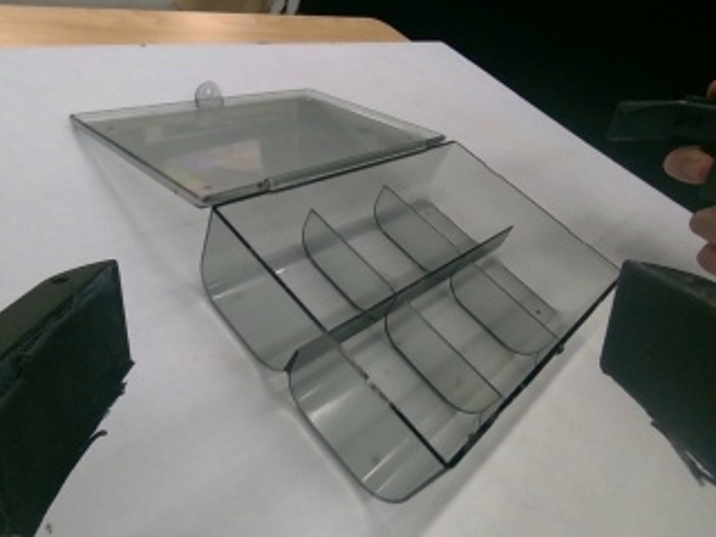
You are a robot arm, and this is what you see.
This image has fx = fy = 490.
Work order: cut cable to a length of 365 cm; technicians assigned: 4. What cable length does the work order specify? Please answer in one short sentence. The work order specifies a cable length of 365 cm.
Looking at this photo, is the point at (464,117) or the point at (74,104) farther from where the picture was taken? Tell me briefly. I think the point at (464,117).
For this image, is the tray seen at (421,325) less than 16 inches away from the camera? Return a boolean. True
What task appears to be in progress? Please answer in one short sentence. A gripper appears to be positioned to handle or close a hinged plastic box.
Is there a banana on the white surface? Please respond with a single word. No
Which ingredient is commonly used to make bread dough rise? Yeast
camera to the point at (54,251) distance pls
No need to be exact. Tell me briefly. Estimated at 8 inches.
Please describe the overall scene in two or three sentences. An open, transparent grey plastic box with several compartments rests on a white surface, with its hinged lid folded back. Two dark gripper fingers are visible at the left and right edges of the view. Part of a hand holding a dark object appears at the upper right, against a dark background.
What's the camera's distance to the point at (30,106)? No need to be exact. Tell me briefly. Roughly 10 inches from the viewpoint.
